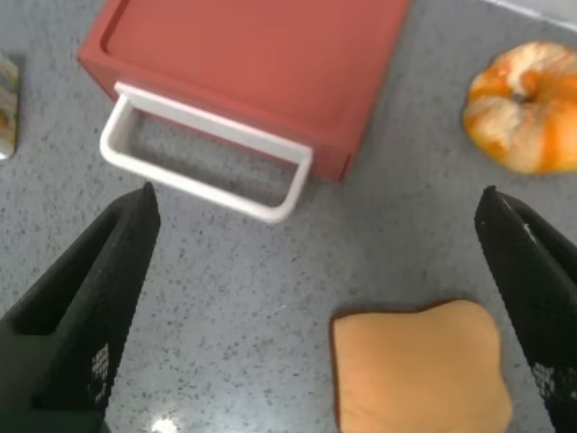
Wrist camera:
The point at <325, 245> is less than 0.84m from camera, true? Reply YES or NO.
YES
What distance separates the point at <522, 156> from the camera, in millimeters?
I'd say 328mm.
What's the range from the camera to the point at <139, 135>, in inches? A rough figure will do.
Approximately 14in.
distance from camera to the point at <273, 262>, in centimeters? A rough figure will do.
I'd say 34cm.
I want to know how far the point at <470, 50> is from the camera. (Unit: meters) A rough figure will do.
Roughly 0.38m from the viewpoint.
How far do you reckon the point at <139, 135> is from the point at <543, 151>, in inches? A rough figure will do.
My estimate is 12in.
